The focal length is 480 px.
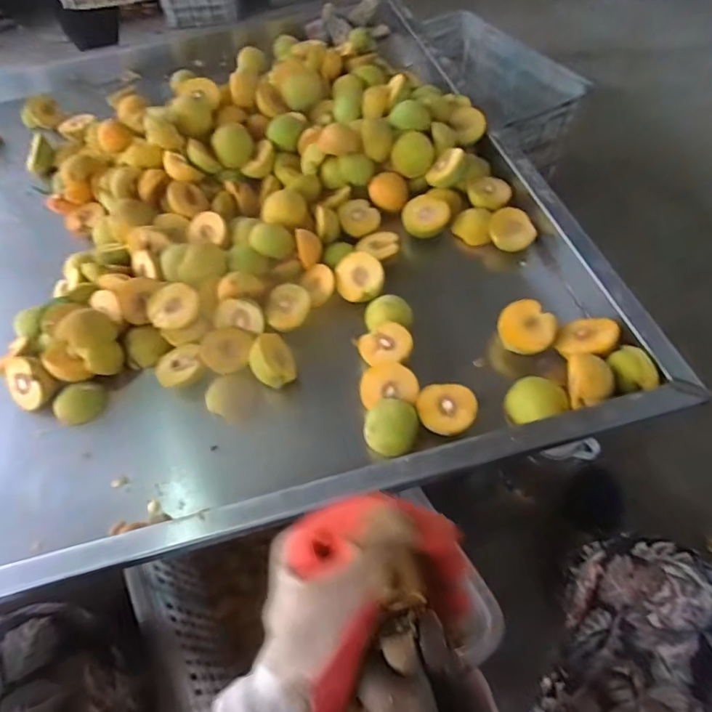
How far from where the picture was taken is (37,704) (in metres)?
0.334

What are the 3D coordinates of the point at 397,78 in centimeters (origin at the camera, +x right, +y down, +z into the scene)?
(6.4, -42.7, 73.5)

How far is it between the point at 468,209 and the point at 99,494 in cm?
58.6

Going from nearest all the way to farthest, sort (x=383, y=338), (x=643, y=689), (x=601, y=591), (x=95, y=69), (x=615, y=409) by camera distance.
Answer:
1. (x=643, y=689)
2. (x=601, y=591)
3. (x=615, y=409)
4. (x=383, y=338)
5. (x=95, y=69)

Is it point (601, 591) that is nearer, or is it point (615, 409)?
point (601, 591)

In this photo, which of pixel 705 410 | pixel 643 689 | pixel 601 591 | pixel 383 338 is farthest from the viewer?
pixel 705 410

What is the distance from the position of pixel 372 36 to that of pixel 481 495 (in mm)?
988

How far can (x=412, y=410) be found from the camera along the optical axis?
0.488 metres

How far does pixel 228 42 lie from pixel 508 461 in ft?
3.485

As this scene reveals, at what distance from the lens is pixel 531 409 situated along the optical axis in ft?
1.611

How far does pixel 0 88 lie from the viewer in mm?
1043

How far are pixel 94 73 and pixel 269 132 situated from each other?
61.6 centimetres

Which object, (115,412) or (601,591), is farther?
(115,412)

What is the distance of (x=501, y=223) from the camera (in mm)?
648

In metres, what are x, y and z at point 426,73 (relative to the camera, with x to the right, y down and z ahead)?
(0.138, -0.556, 0.939)

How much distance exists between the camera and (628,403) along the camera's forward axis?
1.518 feet

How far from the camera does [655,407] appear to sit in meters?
0.457

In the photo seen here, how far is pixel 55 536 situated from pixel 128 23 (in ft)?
8.474

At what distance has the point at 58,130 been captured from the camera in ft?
2.909

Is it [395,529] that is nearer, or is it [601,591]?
[395,529]

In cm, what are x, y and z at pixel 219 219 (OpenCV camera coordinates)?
(-19.1, -19.2, 66.8)

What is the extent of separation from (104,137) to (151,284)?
1.247 ft

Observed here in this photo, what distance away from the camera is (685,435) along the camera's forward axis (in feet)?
2.821
